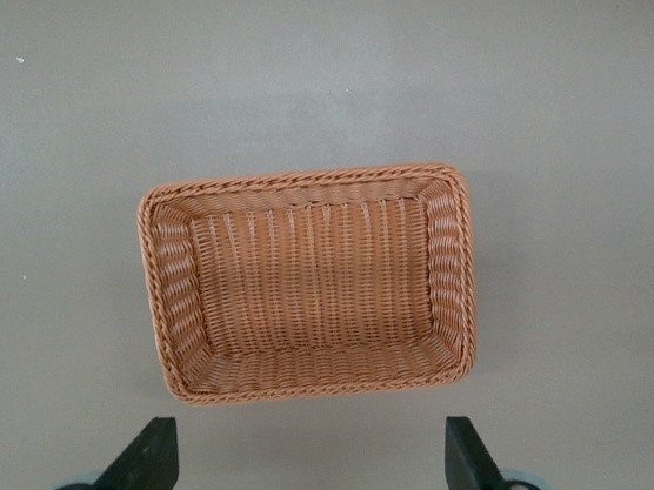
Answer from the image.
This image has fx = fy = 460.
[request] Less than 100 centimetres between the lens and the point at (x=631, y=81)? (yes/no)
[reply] Yes.
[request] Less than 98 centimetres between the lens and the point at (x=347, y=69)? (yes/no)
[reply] Yes.
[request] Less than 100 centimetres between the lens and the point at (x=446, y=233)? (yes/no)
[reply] Yes.
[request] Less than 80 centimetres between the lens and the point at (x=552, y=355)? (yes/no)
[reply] Yes.
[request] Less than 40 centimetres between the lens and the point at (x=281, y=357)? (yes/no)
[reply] No.
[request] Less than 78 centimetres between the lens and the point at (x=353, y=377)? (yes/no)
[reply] Yes.
